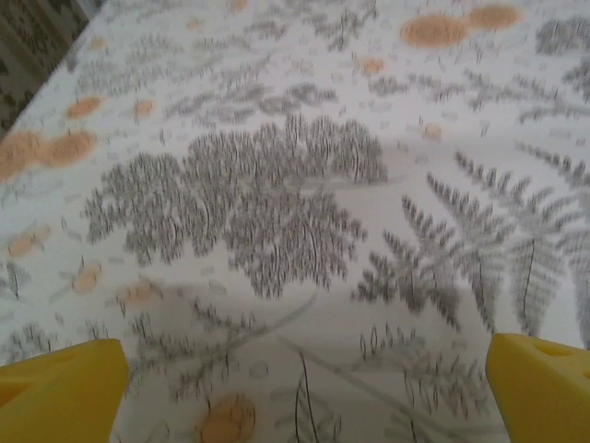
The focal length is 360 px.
**Need the farther of pixel (31,194) and pixel (191,412) from the camera.
1: pixel (191,412)
2: pixel (31,194)**
2

**How far is pixel (324,416) from me, looking through this camera?
1: 4 centimetres
2: 5 centimetres
3: 12 centimetres
4: 8 centimetres**
3

**Could you estimate how far pixel (351,298) is from the camera?
1: 14 centimetres
2: 66 centimetres
3: 31 centimetres**
1

**From the camera's point of view, is pixel (505,422) or pixel (108,330) farther away?
1: pixel (505,422)
2: pixel (108,330)**
2

**Measure how far pixel (108,330) and pixel (47,235) are from each other.
1: 14 centimetres
2: 4 centimetres
3: 7 centimetres
4: 26 centimetres**
3

**Report the point-to-point distance between pixel (324,416) and pixel (191,412).
1: 2 centimetres
2: 3 centimetres
3: 5 centimetres
4: 1 centimetre**
3

